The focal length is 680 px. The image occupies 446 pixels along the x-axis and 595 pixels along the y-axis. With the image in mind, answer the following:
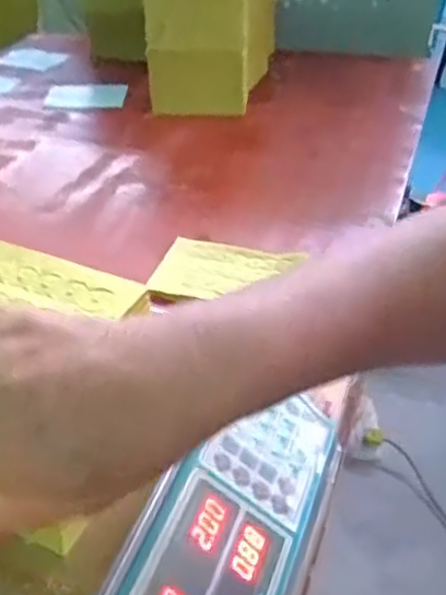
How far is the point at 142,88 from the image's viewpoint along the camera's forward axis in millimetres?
1219

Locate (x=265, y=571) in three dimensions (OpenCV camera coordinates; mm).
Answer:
(26, 182, 450)

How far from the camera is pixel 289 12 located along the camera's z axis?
1490 mm

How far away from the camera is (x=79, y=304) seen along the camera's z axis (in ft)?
1.282

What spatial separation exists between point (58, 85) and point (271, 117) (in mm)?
409

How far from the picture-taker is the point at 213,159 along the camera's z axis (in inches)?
41.36

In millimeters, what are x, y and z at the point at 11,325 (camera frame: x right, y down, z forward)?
(-86, 11, 267)

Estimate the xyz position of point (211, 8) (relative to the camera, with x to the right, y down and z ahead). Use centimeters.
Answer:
(-2.5, -44.0, 108.1)

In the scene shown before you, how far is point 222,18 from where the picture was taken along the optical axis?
3.573 feet

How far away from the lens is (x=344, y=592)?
1.344 meters

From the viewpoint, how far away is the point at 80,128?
1147mm

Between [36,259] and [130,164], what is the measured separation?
58.7 cm

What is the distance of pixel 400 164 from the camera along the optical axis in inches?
42.24

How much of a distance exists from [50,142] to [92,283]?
0.714 metres

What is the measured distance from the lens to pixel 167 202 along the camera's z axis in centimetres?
95.3
